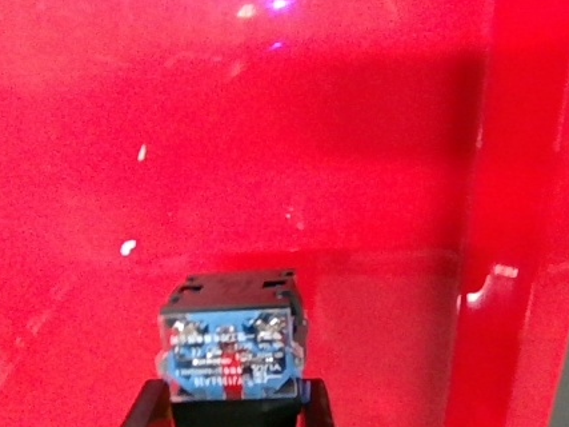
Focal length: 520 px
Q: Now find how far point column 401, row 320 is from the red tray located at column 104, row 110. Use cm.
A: 12.4
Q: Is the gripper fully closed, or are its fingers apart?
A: It isn't fully closed, as its dark fingers are apart.
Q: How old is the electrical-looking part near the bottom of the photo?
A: I can't tell how old it is from the photo.
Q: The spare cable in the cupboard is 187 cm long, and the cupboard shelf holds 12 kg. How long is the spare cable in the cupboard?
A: The spare cable is 187 cm long.
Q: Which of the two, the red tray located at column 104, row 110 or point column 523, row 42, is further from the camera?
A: red tray located at column 104, row 110
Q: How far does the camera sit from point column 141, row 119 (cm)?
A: 15.8
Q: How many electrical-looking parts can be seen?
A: Just one.
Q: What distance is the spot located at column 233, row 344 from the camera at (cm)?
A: 13.0
